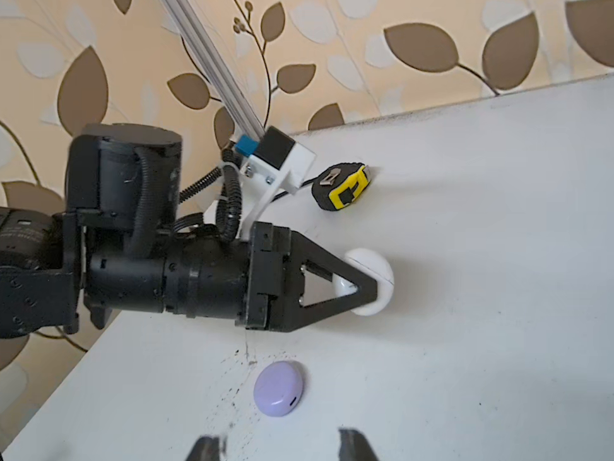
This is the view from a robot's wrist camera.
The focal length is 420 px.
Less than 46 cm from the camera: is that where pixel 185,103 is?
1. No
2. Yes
1. No
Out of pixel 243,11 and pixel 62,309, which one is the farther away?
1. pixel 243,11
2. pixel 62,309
1. pixel 243,11
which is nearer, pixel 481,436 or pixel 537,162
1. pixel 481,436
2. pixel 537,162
1. pixel 481,436
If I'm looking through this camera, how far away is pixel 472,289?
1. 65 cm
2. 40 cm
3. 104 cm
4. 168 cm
2. 40 cm
